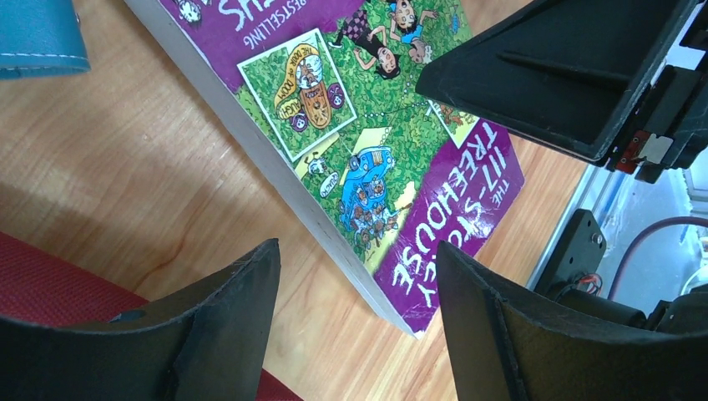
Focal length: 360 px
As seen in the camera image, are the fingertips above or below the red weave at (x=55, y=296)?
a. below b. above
b
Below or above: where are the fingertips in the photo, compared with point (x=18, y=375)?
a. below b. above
b
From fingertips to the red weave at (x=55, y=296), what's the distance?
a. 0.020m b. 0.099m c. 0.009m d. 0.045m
b
